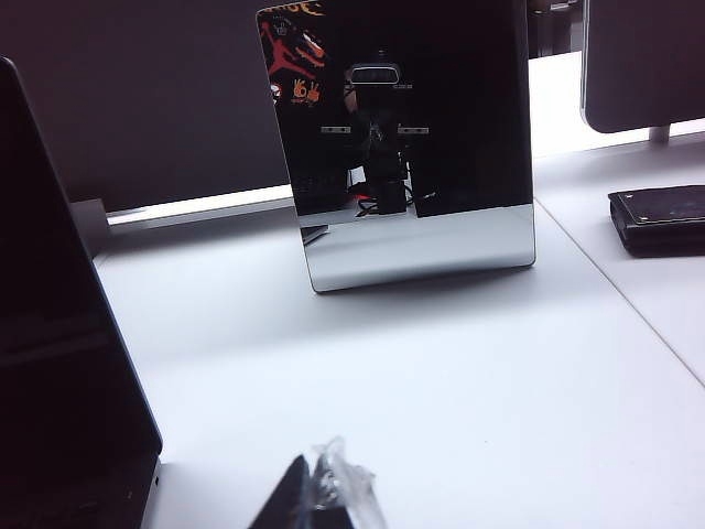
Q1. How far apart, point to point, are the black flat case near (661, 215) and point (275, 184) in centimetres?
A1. Estimated: 43.8 cm.

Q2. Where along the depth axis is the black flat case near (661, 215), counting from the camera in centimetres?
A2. The depth is 42.6 cm.

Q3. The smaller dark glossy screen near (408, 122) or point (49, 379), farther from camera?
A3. The smaller dark glossy screen near (408, 122) is more distant.

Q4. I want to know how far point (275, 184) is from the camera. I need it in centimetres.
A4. That's 65.9 cm.

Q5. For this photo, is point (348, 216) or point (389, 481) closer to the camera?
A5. It looks like point (389, 481) is nearer.

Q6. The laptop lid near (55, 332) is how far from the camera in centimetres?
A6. That's 24.1 cm.

